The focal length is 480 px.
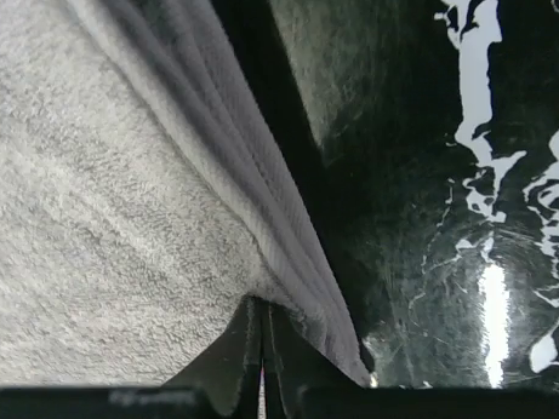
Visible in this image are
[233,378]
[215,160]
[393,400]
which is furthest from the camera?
[215,160]

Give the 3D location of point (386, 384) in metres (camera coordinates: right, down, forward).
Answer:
(0.037, 0.061, 0.162)

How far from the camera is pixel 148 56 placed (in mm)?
100

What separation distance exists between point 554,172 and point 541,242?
19 millimetres

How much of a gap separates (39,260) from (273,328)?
3.32 inches

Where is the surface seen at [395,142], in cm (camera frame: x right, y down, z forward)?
(2.6, -1.5, 11.0)

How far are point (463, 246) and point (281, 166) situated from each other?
0.165 feet

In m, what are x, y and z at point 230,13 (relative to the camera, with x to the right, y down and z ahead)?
(-0.010, -0.042, 0.104)

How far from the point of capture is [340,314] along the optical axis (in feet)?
0.46

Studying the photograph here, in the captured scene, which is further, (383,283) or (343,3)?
(383,283)

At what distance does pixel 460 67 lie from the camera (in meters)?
0.10

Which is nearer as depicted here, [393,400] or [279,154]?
[393,400]

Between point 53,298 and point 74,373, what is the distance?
44 mm

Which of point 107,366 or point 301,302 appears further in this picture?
point 107,366

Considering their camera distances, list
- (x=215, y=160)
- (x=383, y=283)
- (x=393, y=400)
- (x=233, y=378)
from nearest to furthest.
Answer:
(x=393, y=400)
(x=233, y=378)
(x=215, y=160)
(x=383, y=283)

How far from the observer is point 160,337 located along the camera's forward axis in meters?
0.15

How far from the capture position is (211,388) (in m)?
0.08

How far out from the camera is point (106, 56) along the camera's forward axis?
101mm

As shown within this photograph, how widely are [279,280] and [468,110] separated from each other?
0.06 metres

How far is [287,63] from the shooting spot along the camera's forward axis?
0.11m

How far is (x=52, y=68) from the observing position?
0.11 metres

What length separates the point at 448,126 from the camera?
105mm

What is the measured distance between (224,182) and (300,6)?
41mm
